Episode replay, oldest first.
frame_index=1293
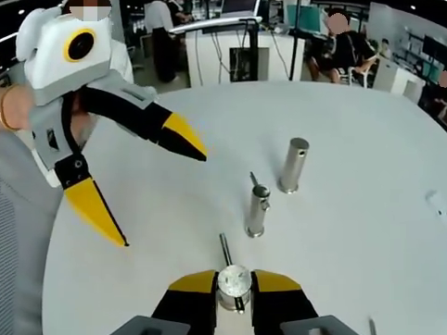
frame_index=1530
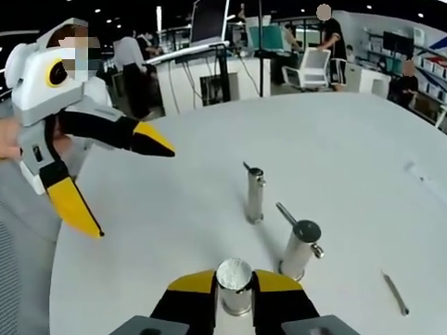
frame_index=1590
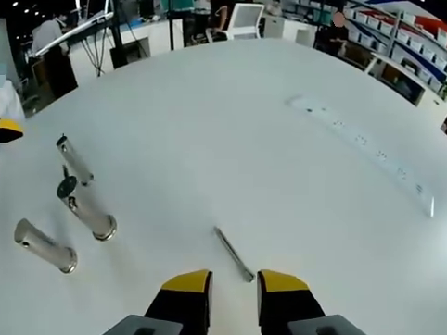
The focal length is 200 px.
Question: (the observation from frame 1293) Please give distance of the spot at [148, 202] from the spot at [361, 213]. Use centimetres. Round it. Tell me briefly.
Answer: Close to 26 centimetres.

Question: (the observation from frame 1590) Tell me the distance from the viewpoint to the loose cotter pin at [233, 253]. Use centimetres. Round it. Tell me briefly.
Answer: The loose cotter pin at [233, 253] sits about 14 centimetres away.

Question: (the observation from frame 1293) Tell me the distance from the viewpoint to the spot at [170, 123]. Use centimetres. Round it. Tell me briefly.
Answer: 16 centimetres, roughly.

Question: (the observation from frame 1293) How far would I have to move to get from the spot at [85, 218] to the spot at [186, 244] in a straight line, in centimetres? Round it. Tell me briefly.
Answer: It's about 11 centimetres.

